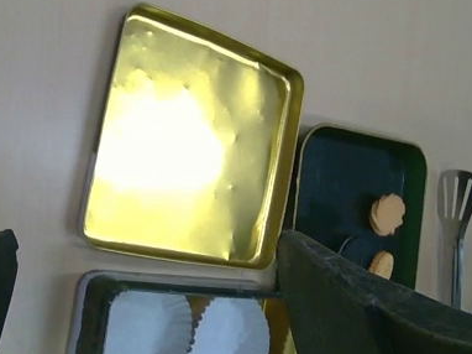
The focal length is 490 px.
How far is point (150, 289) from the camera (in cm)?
31.0
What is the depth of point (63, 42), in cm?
32.1
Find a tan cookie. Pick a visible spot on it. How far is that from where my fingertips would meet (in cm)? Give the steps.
Where the fingertips would meet: pixel (146, 239), depth ≈ 14.9 cm
Tan cookie: pixel (388, 211), depth ≈ 47.0 cm
Forward = object depth - fingertip depth = 47.0 - 14.9 = 32.1 cm
Right of the fingertips ≈ 22.4 cm
Down from the fingertips ≈ 0.8 cm
Distance = sqrt(forward^2 + right^2 + down^2) = sqrt(32.1^2 + 22.4^2 + 0.8^2) = 39.2 cm
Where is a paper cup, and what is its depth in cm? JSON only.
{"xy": [229, 353], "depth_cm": 38.9}
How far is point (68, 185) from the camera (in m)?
0.327
